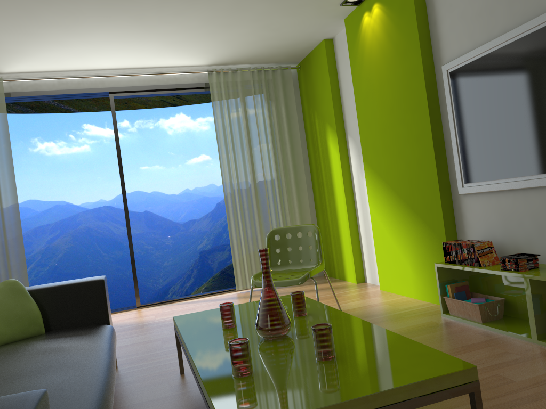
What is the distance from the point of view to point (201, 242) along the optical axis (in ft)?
37.9

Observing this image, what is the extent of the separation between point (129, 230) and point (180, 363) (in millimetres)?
2737

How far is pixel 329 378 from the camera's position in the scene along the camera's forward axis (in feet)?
5.05

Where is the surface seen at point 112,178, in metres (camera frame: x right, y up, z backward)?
(-3.76, 0.62, -11.10)

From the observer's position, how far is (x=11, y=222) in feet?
15.7

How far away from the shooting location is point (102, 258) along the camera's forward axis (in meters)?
10.9

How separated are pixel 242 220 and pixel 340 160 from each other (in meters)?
1.34

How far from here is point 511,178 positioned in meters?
2.93

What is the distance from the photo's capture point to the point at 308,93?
18.4 feet

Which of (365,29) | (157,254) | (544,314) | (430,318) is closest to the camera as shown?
(544,314)

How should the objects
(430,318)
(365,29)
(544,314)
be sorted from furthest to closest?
1. (365,29)
2. (430,318)
3. (544,314)

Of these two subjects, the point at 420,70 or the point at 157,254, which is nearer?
the point at 420,70

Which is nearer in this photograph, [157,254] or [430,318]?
[430,318]

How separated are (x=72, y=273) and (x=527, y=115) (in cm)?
1012

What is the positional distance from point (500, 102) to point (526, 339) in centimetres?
142

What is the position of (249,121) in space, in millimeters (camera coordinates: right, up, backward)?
(-279, 974, -5556)

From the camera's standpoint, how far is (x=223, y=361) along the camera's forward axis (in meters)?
1.86

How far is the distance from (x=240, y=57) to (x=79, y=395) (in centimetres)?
432

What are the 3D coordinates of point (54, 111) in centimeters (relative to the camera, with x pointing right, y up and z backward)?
(-494, 210, -1069)

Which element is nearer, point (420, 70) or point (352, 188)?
point (420, 70)

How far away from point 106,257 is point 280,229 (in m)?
8.23

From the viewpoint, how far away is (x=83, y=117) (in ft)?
35.9

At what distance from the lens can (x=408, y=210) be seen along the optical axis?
3924mm
